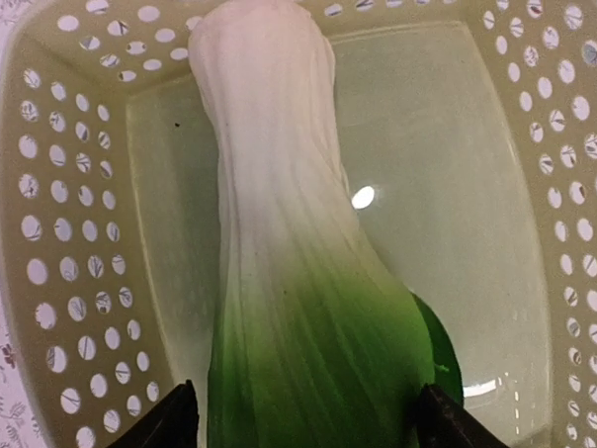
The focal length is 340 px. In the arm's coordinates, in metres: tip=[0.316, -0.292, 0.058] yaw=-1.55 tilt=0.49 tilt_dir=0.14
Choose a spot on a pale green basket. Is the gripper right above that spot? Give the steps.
Pale green basket: pixel (52, 247)
Where the gripper would land: (307, 403)
Error right in the image ~ -0.089 m
Error up in the image ~ 0.047 m
Image right, in the arm's axes = (cos(yaw), sin(yaw)) = (cos(-1.55), sin(-1.55)) = (0.021, -1.000)
Image up, in the arm's axes = (-sin(yaw), cos(yaw)) = (1.000, 0.021)
Move = error right * image right + error up * image up = -0.089 * (0.021, -1.000) + 0.047 * (1.000, 0.021) = (0.045, 0.090) m
Target = tip + move = (0.316, -0.292) + (0.045, 0.090) = (0.361, -0.202) m
Length of the move = sqrt(0.045**2 + 0.090**2) = 0.101 m
Lined up (within 0.02 m)? 0.101 >= 0.02, so no
